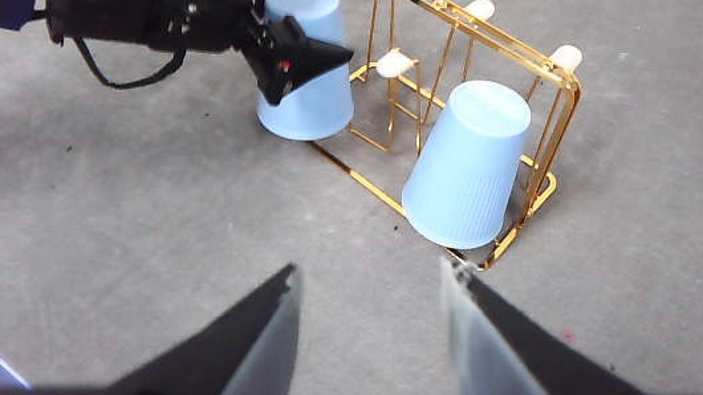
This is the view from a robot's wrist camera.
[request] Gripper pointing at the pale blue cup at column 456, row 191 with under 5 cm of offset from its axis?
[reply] no
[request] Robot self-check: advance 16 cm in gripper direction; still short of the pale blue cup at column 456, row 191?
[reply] yes
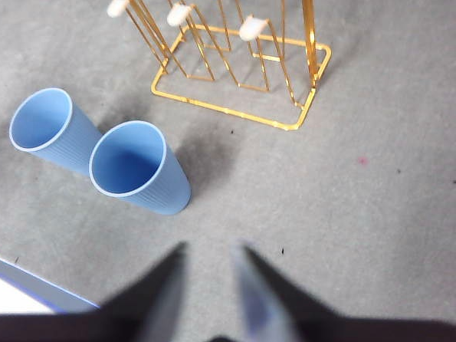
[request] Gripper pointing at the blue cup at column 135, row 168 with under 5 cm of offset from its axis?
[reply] no
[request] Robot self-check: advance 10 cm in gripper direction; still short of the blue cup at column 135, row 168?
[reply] yes
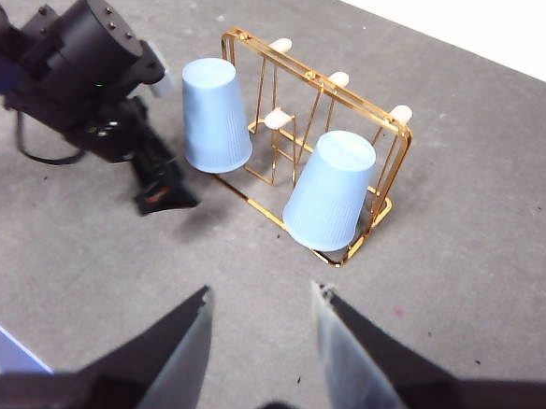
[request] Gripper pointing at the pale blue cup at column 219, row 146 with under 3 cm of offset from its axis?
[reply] no
